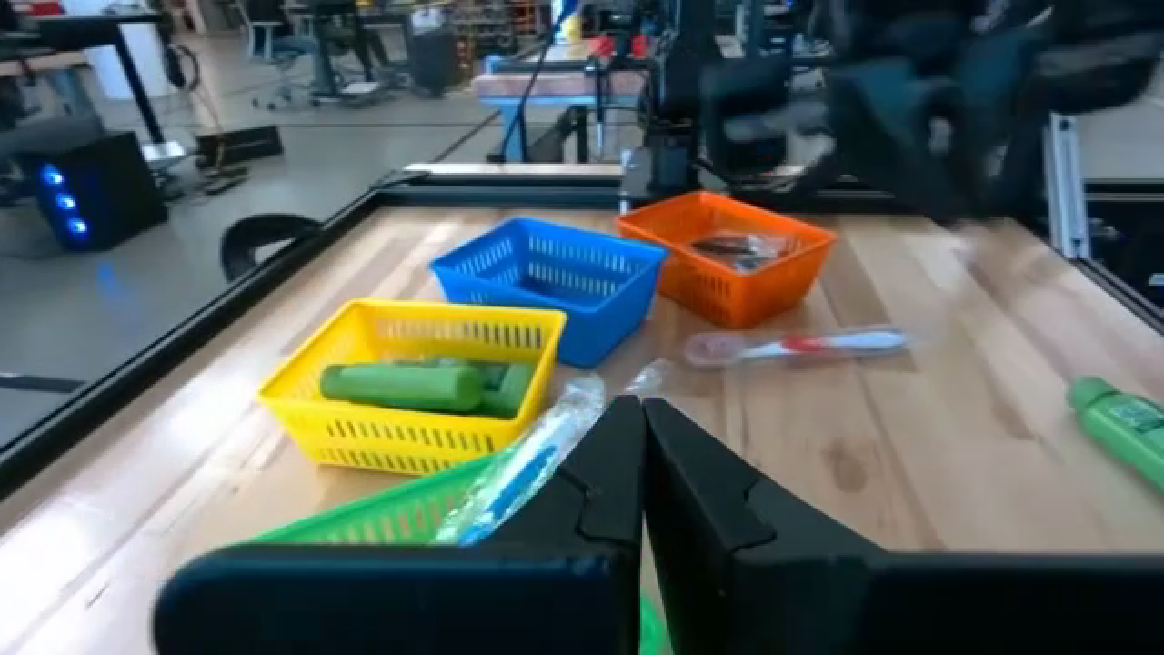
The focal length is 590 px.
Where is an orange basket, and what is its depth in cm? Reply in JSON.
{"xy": [733, 297], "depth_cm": 42.3}
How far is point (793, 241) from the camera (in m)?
0.47
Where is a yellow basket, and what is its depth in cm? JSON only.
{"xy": [350, 435], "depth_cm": 31.1}
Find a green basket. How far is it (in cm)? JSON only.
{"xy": [393, 517], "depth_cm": 24.5}
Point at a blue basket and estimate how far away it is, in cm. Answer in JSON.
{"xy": [535, 264], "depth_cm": 50.8}
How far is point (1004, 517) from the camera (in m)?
0.28
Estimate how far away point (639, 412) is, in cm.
9.6
